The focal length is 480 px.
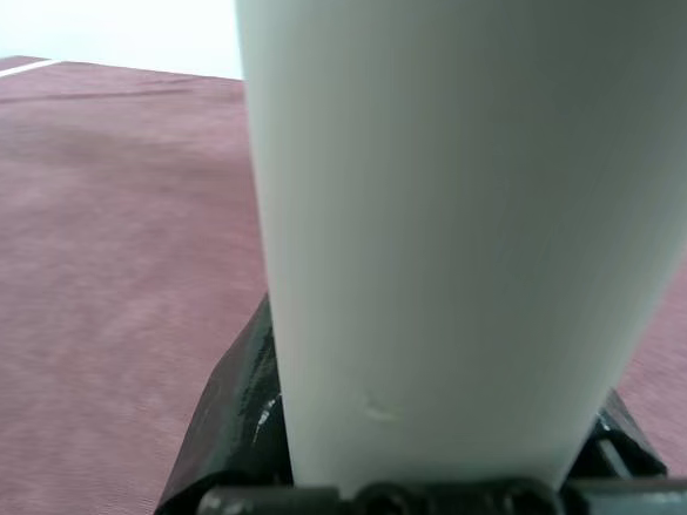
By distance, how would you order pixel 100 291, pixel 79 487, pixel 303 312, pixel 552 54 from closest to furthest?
1. pixel 552 54
2. pixel 303 312
3. pixel 79 487
4. pixel 100 291

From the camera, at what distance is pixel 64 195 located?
15.54 inches

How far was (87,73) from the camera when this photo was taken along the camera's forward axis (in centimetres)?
84.1

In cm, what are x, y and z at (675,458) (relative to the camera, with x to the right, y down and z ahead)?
(13.7, 8.3, 19.8)

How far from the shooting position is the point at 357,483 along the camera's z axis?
0.228ft

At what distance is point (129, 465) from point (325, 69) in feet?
0.595

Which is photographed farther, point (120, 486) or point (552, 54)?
point (120, 486)

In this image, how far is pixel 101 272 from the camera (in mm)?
294

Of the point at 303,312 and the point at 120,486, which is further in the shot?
the point at 120,486

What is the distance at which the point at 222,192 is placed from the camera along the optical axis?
41.7cm

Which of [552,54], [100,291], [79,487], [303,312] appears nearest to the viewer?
[552,54]

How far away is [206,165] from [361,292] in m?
0.451

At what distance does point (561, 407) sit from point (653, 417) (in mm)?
197

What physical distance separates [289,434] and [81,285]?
10.00 inches

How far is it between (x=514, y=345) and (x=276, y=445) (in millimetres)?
37

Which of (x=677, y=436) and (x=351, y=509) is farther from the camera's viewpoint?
(x=677, y=436)

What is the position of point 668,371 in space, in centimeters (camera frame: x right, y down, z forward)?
(16.7, 5.9, 24.5)

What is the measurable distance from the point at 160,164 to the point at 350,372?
1.508 feet

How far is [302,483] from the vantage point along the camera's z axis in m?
0.073

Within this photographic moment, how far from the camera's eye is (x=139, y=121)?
1.990 feet

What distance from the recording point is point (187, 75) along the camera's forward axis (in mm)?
842

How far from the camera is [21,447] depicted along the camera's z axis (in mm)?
183

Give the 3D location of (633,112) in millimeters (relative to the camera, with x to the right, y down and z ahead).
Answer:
(27, -14, 44)
